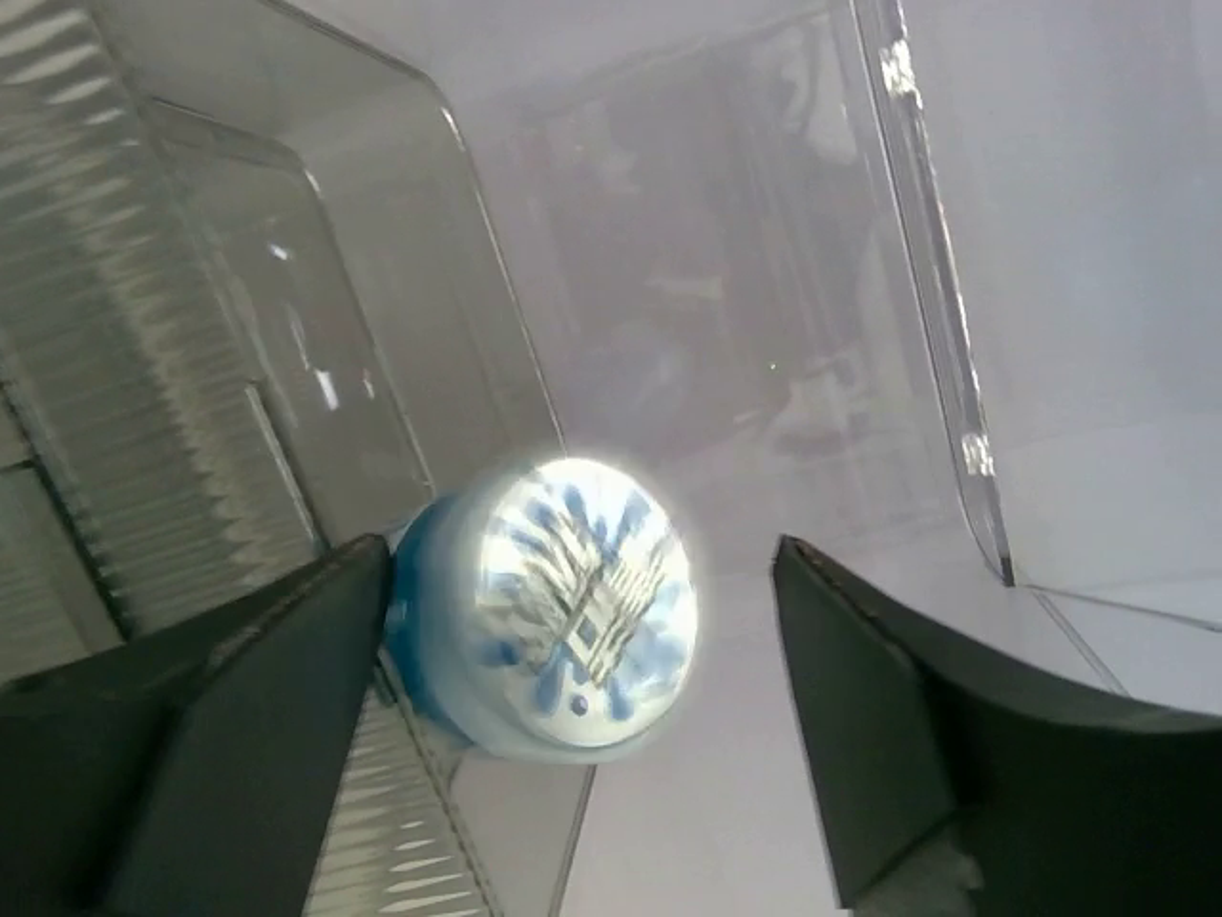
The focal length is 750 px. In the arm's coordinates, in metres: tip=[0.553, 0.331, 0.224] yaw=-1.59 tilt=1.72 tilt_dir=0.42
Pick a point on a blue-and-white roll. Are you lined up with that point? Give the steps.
Blue-and-white roll: pixel (554, 602)
Going straight down, the gripper lands at: (482, 582)
Error right in the picture ≈ 0.011 m
Error up in the picture ≈ 0.003 m
Picture right, in the arm's axes = (cos(yaw), sin(yaw)) = (cos(-1.59), sin(-1.59)) = (-0.019, -1.000)
Picture up, in the arm's axes = (-sin(yaw), cos(yaw)) = (1.000, -0.019)
Move = error right × picture right + error up × picture up = 0.011 × (-0.019, -1.000) + 0.003 × (1.000, -0.019) = (0.003, -0.011) m
Goal = tip + move = (0.553, 0.331) + (0.003, -0.011) = (0.556, 0.320) m
Distance to move = √(0.003² + (-0.011)²) = 0.011 m
Lined up (within 0.02 m)? 0.011 < 0.02, so yes
